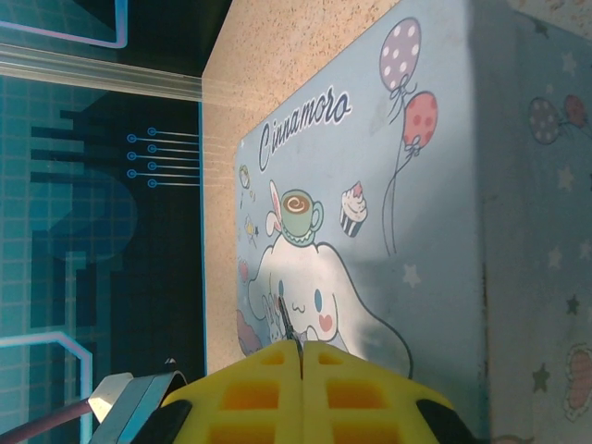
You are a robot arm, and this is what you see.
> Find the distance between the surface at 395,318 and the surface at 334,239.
3.2 cm.
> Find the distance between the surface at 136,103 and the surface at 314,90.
74.9 cm.
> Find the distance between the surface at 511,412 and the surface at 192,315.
75.6 cm.
